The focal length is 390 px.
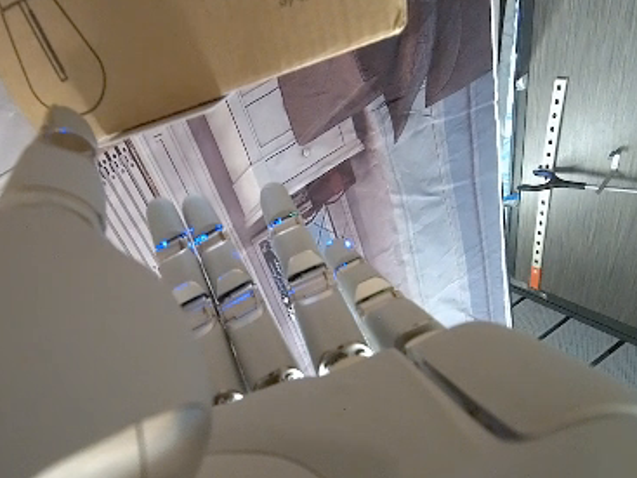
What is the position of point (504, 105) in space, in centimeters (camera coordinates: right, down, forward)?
(73.2, -49.6, 188.9)

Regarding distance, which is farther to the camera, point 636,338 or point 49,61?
point 636,338

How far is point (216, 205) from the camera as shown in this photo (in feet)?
1.735

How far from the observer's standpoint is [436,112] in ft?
2.301

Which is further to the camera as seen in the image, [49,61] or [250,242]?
[250,242]

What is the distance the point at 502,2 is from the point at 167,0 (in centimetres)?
190.2

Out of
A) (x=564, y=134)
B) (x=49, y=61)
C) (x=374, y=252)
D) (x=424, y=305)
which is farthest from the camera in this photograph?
(x=564, y=134)

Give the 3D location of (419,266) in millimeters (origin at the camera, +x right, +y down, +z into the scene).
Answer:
(174, 51, 769)

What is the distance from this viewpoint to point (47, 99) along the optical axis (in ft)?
0.465

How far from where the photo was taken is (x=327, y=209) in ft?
2.055

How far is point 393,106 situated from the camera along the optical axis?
654 millimetres

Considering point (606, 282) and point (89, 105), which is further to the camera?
point (606, 282)

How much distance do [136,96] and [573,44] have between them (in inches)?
71.52

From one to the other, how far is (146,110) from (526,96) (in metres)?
1.922

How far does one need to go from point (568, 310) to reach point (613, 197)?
54.8 centimetres

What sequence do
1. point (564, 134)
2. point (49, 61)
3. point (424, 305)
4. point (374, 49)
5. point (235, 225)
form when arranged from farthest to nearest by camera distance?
point (564, 134) > point (424, 305) > point (374, 49) > point (235, 225) > point (49, 61)

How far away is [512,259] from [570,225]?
0.330m

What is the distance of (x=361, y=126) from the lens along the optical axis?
0.624 meters

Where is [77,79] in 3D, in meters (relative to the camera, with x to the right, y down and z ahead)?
(-0.093, -0.058, 0.138)

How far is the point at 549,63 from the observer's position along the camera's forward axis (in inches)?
67.07

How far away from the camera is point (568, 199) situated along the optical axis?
1.831 metres

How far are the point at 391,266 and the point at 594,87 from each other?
1.291 meters

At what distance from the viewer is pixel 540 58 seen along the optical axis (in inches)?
67.83
